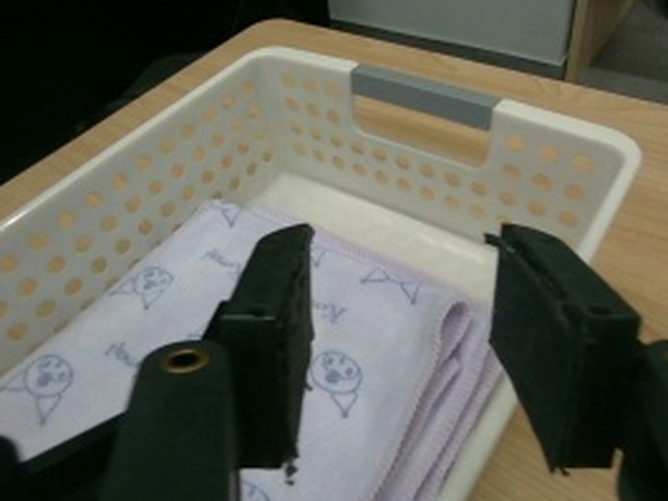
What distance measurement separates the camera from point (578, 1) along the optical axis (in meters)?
1.192

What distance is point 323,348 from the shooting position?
9.62 inches

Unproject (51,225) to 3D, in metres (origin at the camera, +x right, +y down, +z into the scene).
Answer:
(-0.124, -0.011, 0.246)

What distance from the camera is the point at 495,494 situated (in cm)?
20.8

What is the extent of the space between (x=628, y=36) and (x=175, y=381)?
1.751 meters

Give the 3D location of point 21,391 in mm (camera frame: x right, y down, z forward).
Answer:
(-137, 62, 249)

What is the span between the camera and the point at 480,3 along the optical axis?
1.289 meters

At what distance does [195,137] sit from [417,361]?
16.3 centimetres

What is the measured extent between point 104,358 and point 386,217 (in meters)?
0.163

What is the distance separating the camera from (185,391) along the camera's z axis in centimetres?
6.5

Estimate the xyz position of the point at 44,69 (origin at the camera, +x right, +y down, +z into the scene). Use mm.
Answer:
(-522, -328, 998)

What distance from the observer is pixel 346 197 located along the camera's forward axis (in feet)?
1.089

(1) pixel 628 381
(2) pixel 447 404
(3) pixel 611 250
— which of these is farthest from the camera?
(3) pixel 611 250

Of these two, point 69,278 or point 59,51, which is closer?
point 69,278

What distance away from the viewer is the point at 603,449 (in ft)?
0.243

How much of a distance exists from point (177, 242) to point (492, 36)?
126.6 cm

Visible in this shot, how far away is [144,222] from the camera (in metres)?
0.286

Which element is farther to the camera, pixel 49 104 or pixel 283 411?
pixel 49 104

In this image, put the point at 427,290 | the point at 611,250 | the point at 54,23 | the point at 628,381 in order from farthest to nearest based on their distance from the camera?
the point at 54,23
the point at 611,250
the point at 427,290
the point at 628,381

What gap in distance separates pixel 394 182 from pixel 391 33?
1.284 metres

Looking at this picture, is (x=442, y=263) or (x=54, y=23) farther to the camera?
(x=54, y=23)

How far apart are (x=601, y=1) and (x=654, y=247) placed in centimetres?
125.7

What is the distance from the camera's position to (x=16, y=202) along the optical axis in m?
0.383
